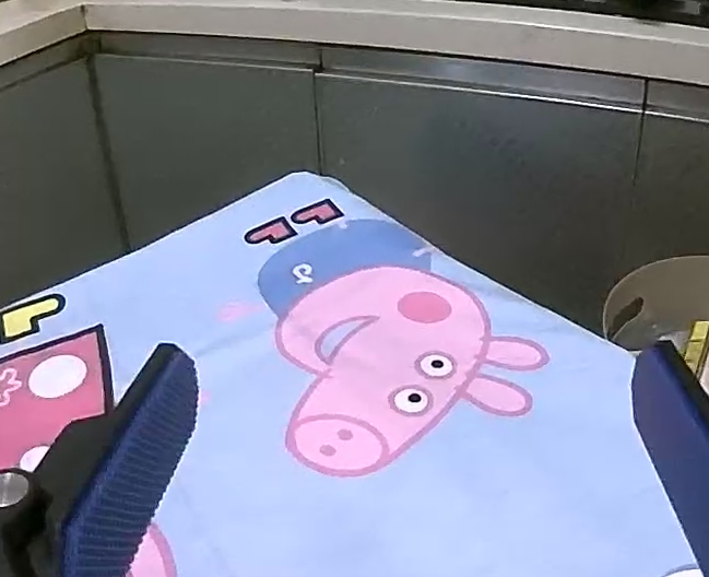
Q: What's the depth of pixel (109, 287) in this frame?
A: around 0.49 m
Q: Please report the distance between the lens and the white counter at (531, 34).
A: around 0.63 m
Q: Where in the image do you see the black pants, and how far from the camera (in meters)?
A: I can't see the black pants here.
Q: Depth of pixel (475, 34) from the viewer?
A: around 0.65 m
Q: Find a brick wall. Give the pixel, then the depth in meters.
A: I don't see any brick wall in this image.
